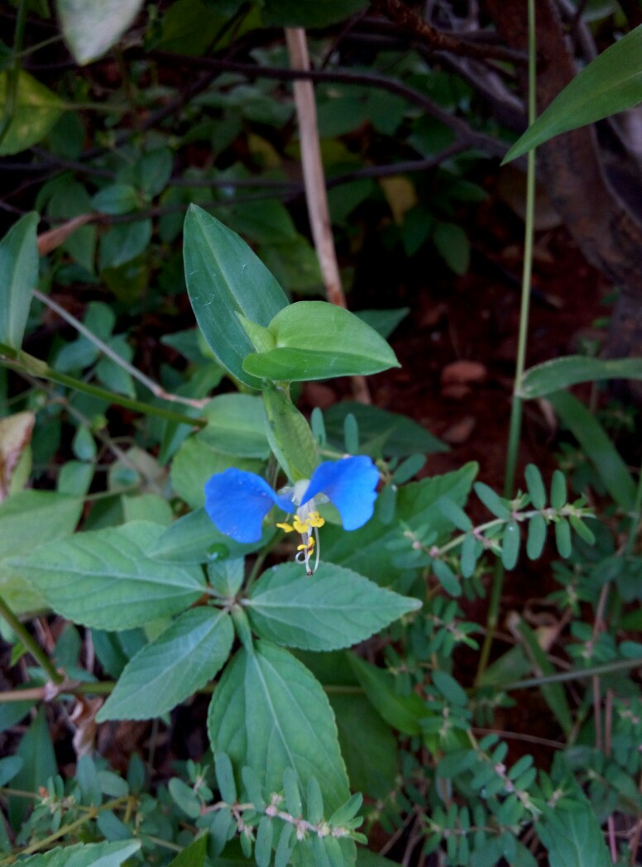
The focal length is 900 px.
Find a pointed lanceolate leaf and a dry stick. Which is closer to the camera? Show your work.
Pointed lanceolate leaf: pixel (109, 578), depth ≈ 14.3 cm
Dry stick: pixel (317, 183), depth ≈ 19.4 cm
Compare the depths: 14.3 < 19.4
Answer: pointed lanceolate leaf
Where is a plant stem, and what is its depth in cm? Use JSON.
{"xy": [114, 355], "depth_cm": 17.8}
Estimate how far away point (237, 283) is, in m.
0.12
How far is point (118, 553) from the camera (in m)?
0.14
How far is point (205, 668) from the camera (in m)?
0.14
